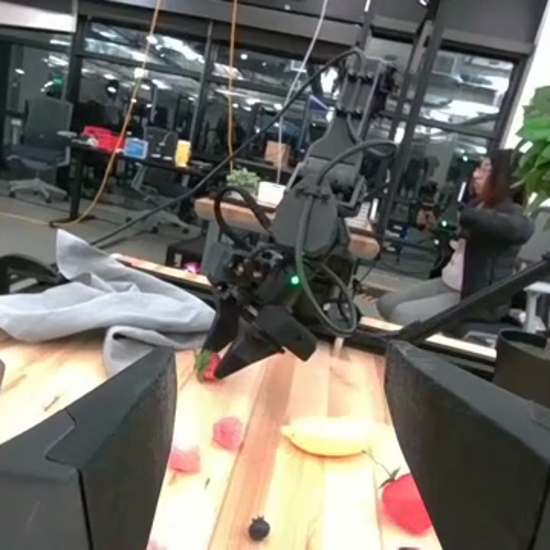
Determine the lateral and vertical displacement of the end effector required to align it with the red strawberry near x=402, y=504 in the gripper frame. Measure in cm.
12.5 cm to the right, then 24.8 cm down
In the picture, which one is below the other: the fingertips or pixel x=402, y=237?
The fingertips
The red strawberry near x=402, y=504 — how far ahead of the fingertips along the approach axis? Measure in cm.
Approx. 21.3 cm
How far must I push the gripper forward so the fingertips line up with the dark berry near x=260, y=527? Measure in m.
Approx. 0.172 m
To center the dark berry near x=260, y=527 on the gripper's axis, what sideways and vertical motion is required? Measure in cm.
0.9 cm to the right, then 22.9 cm down
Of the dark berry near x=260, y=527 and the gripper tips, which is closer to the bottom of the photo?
The dark berry near x=260, y=527
